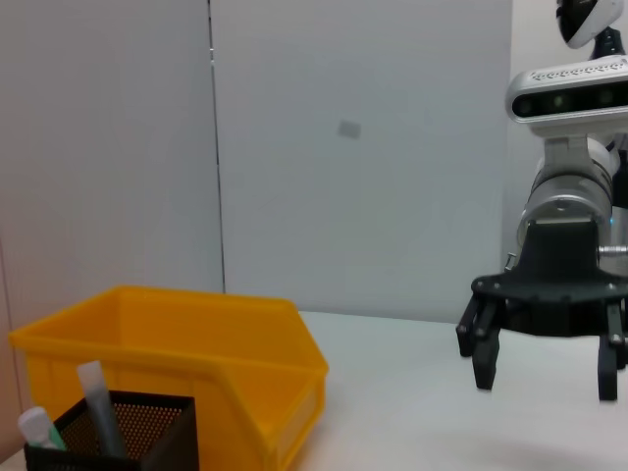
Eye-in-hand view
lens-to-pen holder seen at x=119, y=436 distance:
39.1 centimeters
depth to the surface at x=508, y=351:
72.1 centimeters
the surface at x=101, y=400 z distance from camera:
38.1 centimeters
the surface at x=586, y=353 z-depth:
71.4 centimeters
